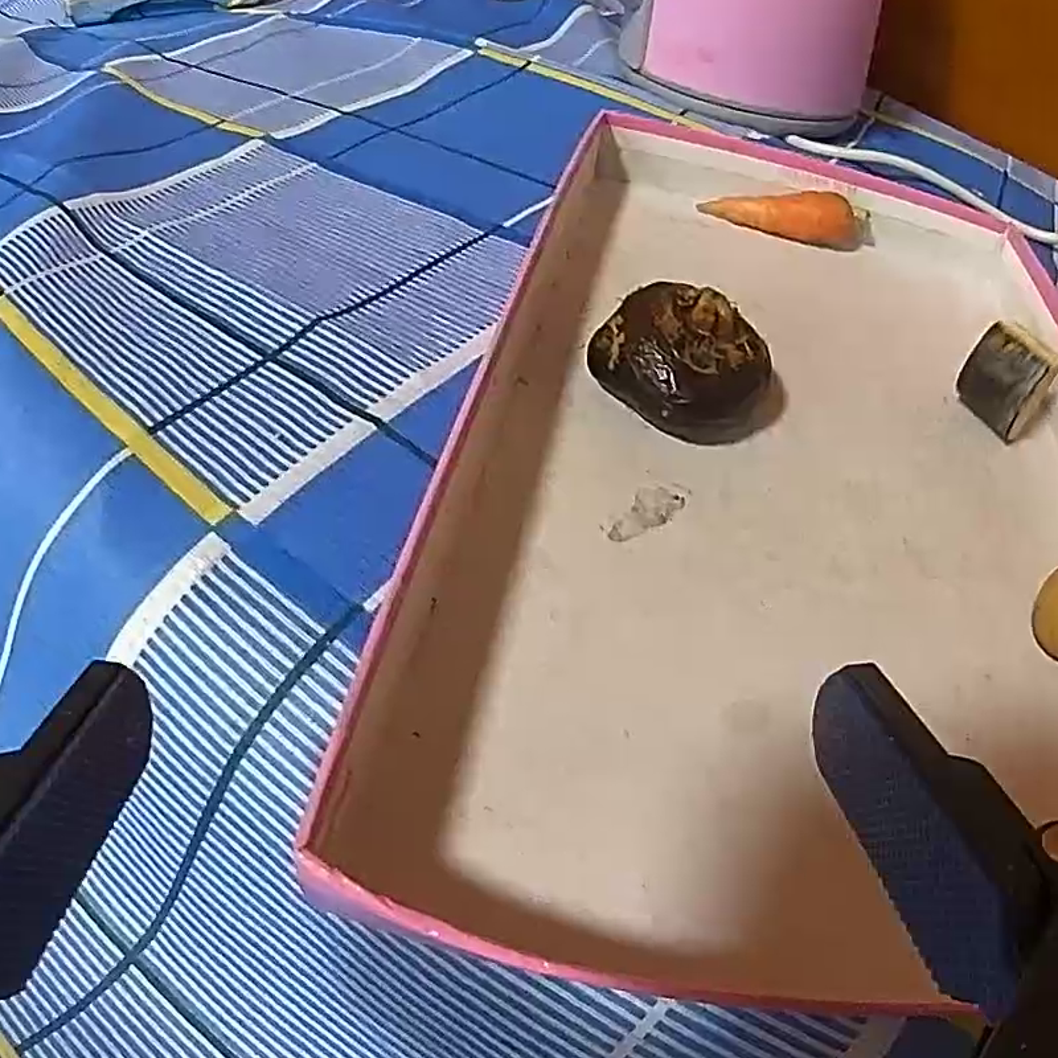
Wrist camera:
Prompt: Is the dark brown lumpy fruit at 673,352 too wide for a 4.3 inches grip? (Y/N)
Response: N.

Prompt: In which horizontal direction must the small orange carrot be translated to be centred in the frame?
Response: Left.

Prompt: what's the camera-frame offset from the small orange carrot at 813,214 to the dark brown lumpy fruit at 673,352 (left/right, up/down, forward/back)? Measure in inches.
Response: Left: 3.2 inches, down: 2.5 inches, back: 3.5 inches.

